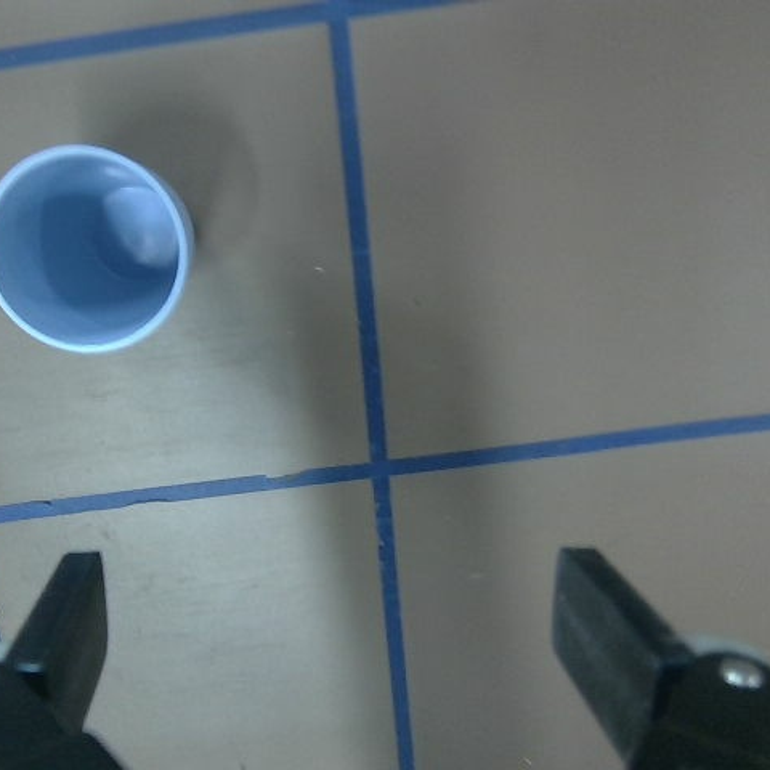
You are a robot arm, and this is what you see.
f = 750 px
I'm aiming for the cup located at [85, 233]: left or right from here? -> left
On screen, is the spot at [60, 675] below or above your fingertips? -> below
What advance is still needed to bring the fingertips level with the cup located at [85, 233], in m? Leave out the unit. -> 0.24
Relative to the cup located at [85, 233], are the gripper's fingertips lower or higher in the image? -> lower
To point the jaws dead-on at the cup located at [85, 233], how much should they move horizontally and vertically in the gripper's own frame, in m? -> 0.11 left and 0.07 up
